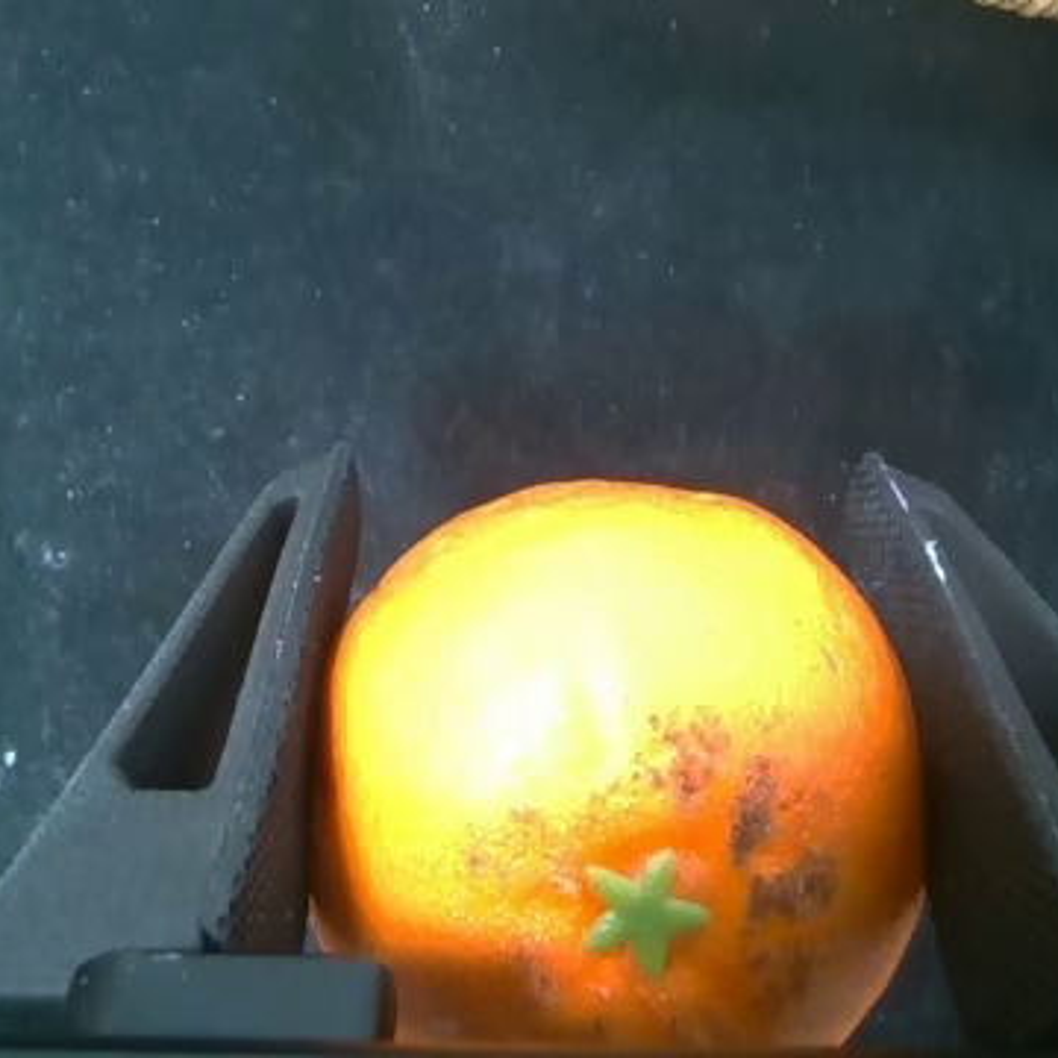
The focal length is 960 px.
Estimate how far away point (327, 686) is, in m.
0.104
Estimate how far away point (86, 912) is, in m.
0.073
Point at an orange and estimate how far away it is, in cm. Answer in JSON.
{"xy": [615, 821], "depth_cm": 8.4}
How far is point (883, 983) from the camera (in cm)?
9.9
